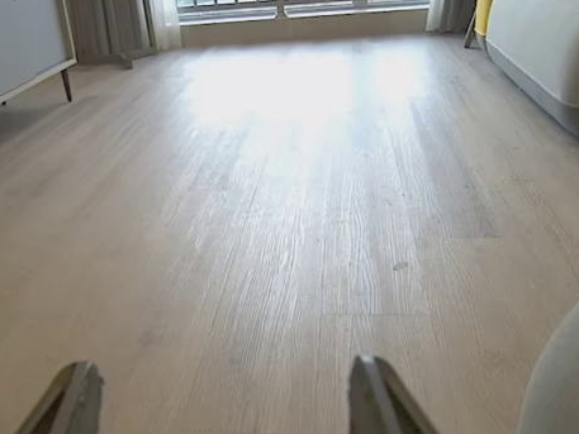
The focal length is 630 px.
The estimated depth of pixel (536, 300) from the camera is 110.4 centimetres.
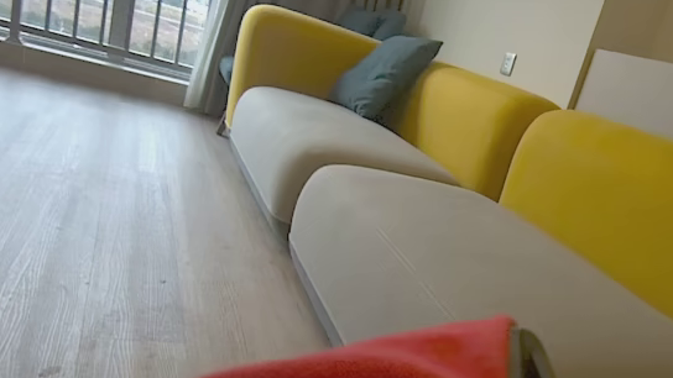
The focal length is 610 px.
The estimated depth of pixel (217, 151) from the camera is 296.3 centimetres.
